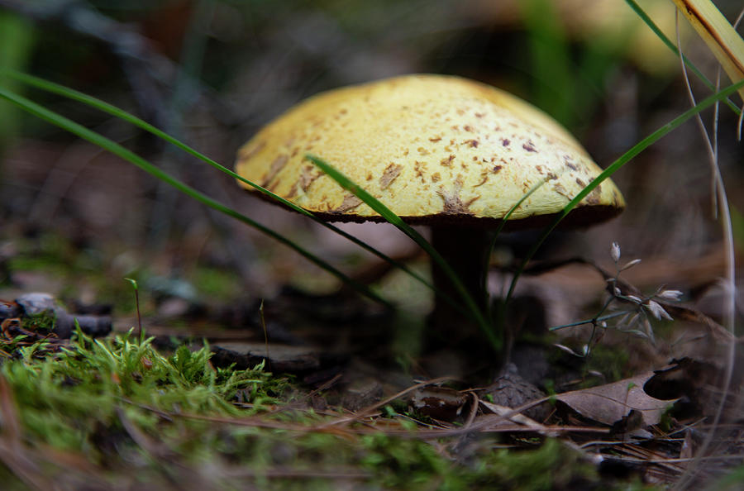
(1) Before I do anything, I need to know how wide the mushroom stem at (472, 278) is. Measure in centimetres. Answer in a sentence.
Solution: I'd put it at 1.4 centimeters.
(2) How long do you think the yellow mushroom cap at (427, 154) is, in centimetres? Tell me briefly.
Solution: 7.7 centimeters.
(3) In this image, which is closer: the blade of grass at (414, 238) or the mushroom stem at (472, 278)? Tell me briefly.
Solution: the blade of grass
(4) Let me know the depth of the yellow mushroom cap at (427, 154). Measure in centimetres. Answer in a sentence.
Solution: The depth is 11.3 centimeters.
